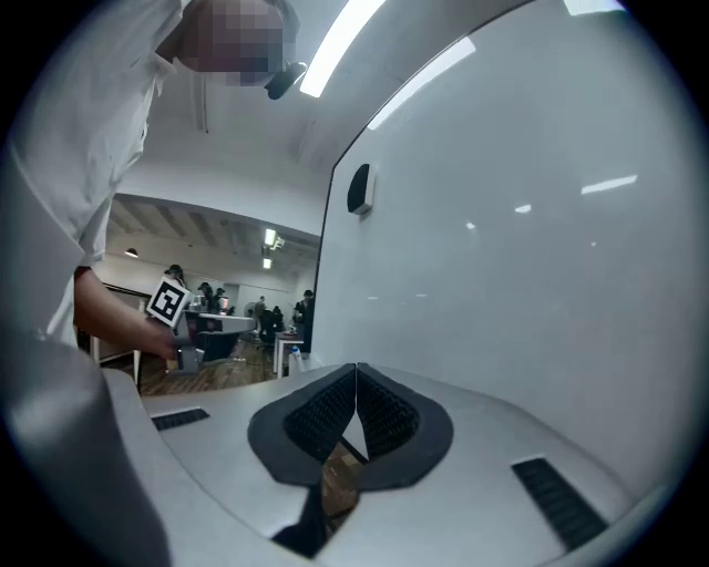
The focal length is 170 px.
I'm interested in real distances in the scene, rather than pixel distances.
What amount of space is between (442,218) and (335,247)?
31.1 cm

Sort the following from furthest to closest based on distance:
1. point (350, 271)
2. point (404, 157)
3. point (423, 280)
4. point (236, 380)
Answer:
point (236, 380)
point (350, 271)
point (404, 157)
point (423, 280)

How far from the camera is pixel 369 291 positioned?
10.82 inches

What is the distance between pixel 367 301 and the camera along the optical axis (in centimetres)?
27.6

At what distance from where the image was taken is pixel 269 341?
4009mm

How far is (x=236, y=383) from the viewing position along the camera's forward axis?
1.90 metres

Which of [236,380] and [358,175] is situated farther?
[236,380]

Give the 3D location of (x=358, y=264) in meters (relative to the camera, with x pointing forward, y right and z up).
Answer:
(0.322, 0.004, 0.031)

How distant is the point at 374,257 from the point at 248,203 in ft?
7.46

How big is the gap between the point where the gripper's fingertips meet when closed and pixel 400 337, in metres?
0.11

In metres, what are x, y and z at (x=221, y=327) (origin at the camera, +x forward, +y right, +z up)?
(0.223, -0.217, -0.076)

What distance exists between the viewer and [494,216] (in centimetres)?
12.7

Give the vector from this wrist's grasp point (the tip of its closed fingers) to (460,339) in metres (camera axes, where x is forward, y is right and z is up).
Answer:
(0.033, 0.105, -0.003)

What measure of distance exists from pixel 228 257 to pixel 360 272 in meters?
5.23

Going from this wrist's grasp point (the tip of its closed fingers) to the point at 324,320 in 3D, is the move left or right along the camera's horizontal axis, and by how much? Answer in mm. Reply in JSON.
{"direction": "left", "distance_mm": 77}

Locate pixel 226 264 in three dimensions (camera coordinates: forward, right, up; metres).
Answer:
(4.024, -3.628, 0.453)

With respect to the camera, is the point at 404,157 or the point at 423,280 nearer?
the point at 423,280

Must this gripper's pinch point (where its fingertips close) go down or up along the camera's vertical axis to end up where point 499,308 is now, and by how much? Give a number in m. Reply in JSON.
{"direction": "up", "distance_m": 0.029}

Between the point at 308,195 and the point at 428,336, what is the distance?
2523 mm

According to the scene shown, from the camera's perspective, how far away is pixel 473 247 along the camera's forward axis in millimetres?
143

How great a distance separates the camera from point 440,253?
0.17 m

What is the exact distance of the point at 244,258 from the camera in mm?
4251

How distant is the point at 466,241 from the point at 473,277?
0.122 feet

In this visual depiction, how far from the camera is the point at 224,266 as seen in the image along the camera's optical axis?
3.99 m

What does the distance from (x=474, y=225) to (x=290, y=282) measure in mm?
4905

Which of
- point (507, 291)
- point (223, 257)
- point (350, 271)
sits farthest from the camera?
point (223, 257)

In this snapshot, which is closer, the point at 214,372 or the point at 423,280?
the point at 423,280
